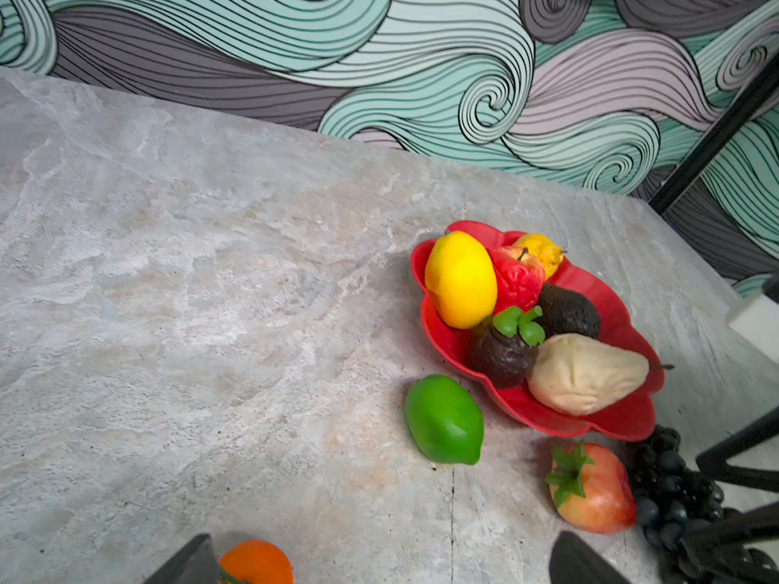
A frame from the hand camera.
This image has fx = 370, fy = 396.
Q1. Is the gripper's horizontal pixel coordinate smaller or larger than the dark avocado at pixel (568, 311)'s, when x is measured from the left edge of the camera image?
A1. smaller

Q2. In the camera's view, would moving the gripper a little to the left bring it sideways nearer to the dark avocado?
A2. no

